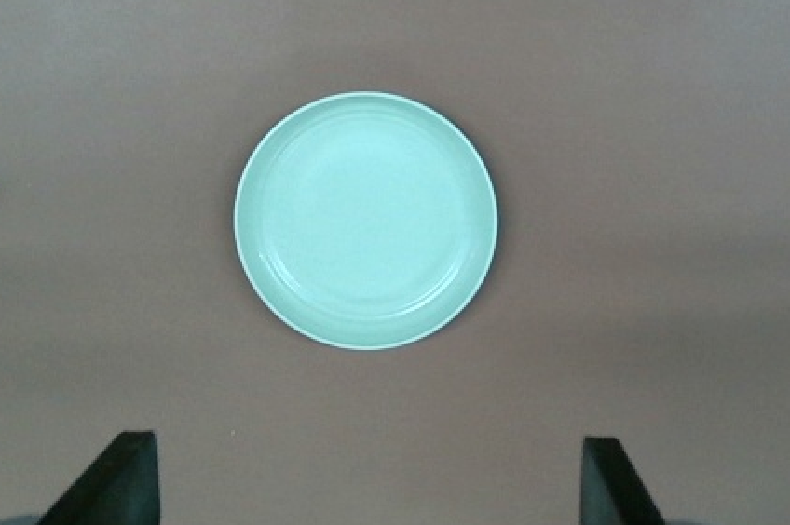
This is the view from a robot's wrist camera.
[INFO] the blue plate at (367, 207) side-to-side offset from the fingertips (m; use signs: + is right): -0.03
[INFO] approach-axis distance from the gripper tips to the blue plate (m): 0.40
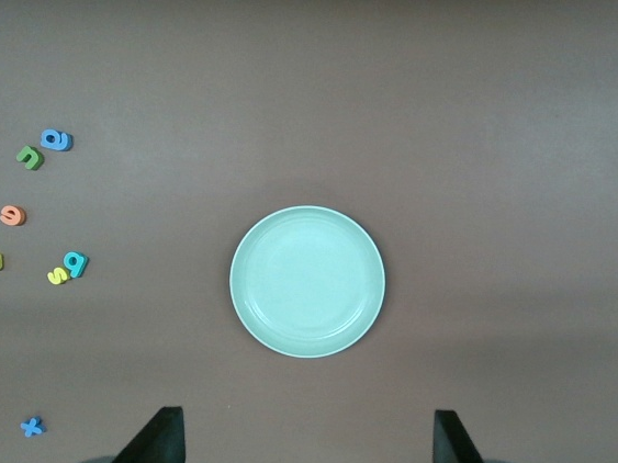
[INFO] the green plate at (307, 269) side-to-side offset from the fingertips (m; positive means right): -0.03
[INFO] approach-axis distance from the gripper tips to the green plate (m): 0.40
